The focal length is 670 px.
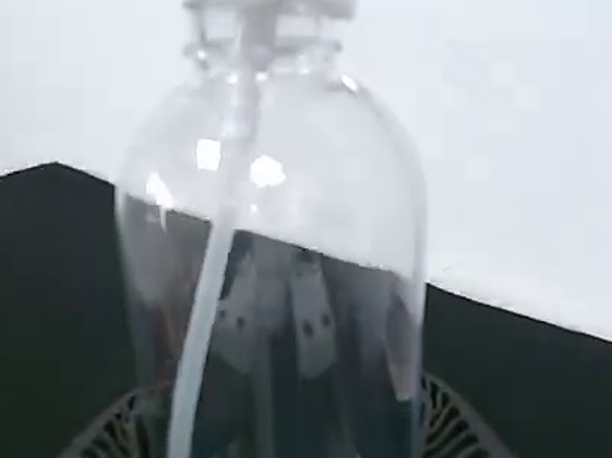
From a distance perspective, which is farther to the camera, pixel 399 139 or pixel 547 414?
pixel 399 139

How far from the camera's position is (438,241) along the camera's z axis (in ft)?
1.227

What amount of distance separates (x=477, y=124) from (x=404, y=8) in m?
0.068

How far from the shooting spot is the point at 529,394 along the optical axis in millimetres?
269

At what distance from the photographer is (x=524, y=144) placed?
0.334 meters

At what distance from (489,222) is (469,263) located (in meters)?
0.026

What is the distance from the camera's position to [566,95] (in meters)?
0.317

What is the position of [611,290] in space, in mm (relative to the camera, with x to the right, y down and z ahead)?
(149, 30, 329)

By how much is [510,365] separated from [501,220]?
0.090 m

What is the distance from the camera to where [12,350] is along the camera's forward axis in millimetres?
282

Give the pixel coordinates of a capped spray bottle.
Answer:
[271,217]

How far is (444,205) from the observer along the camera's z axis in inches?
14.45

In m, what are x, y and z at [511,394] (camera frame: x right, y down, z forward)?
(0.083, 0.067, 0.269)

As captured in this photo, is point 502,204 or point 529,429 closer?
point 529,429

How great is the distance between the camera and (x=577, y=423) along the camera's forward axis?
0.834 feet

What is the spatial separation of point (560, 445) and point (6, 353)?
0.730 ft

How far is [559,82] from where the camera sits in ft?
1.039
